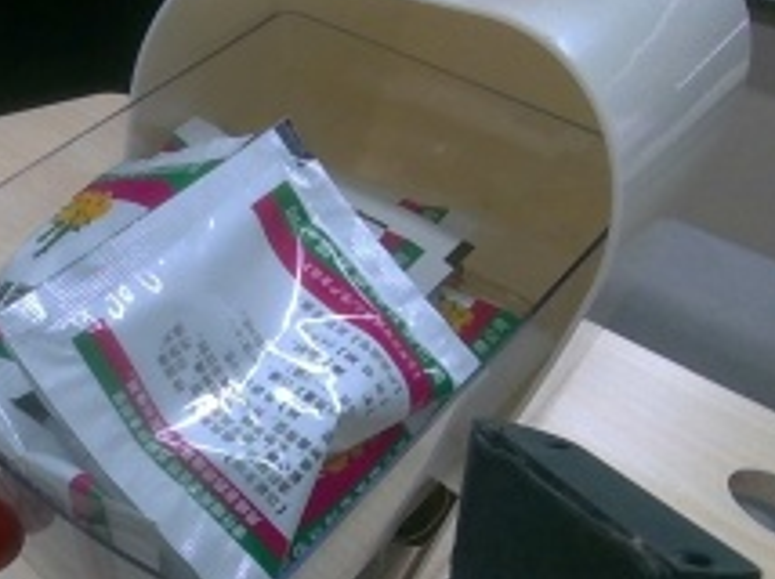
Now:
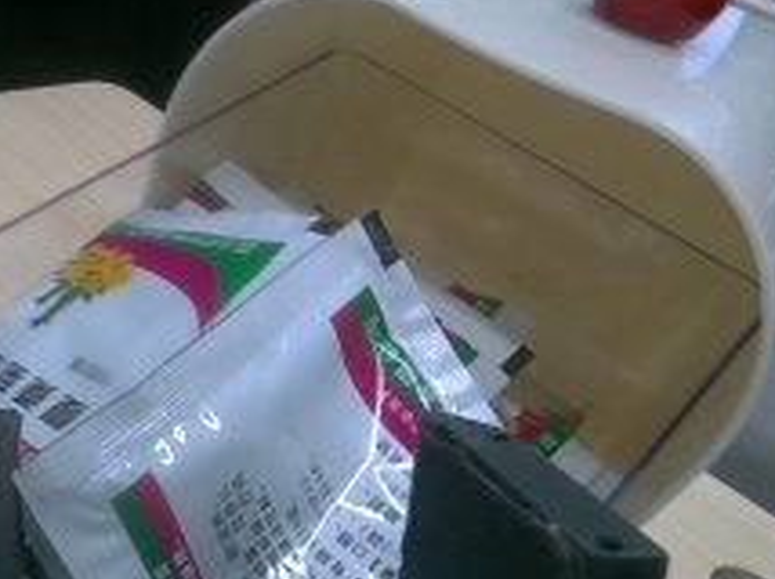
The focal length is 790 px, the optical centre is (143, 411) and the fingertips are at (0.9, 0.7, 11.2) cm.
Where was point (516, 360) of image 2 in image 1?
[457, 252]
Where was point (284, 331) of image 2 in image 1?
[211, 214]
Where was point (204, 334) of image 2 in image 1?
[142, 218]
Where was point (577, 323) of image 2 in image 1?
[523, 224]
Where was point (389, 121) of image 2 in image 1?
[344, 73]
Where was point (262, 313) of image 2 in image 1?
[191, 201]
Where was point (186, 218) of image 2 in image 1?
[155, 161]
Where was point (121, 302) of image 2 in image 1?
[100, 225]
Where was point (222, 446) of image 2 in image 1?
[163, 303]
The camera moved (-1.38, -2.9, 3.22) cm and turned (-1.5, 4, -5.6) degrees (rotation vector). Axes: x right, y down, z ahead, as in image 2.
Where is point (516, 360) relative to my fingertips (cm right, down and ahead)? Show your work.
Same point in image 1: (457, 252)
Lens distortion: small
With the camera's turn undone = (457, 252) rotated by (1.5, -4, 5.6) degrees = (411, 263)
Parallax in x = 411 - 516 = -105 px
Pixels from centre = 411 - 143 = 268 px
Depth = (focal length · move right - pixels from centre · move ahead) / parallax = (790 · (-1.38) - 268 · 3.22) / (-105) = (-1090.2 - 862.96) / (-105) = -1953.16 / (-105) = 18.6 cm
Right of the camera = (x - centre x) · depth / focal length = (516 - 143) · 18.6 / 790 = 8.8 cm
Down from the camera = (y - centre y) · depth / focal length = (360 - 411) · 18.6 / 790 = -1.2 cm
From the fingertips = (right, down, depth) - fingertips = (8.8, -1.2, 18.6) - (0.9, 0.7, 11.2) = (7.9, -1.9, 7.4) cm
Between the fingers? no
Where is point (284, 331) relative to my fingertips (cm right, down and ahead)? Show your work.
Same point in image 1: (211, 214)
Lens distortion: small
With the camera's turn undone = (211, 214) rotated by (1.5, -4, 5.6) degrees = (176, 198)
Parallax in y = 198 - 331 = -133 px
Pixels from centre = 198 - 411 = -213 px
Depth = (focal length · move down - pixels from centre · move ahead) / parallax = (790 · (-2.9) - (-213) · 3.22) / (-133) = (-2291 - (-685.86)) / (-133) = -1605.14 / (-133) = 12.1 cm
Right of the camera = (x - centre x) · depth / focal length = (284 - 143) · 12.1 / 790 = 2.2 cm
Down from the camera = (y - centre y) · depth / focal length = (331 - 411) · 12.1 / 790 = -1.2 cm
From the fingertips = (right, down, depth) - fingertips = (2.2, -1.2, 12.1) - (0.9, 0.7, 11.2) = (1.3, -1.9, 0.9) cm
Between the fingers? maybe
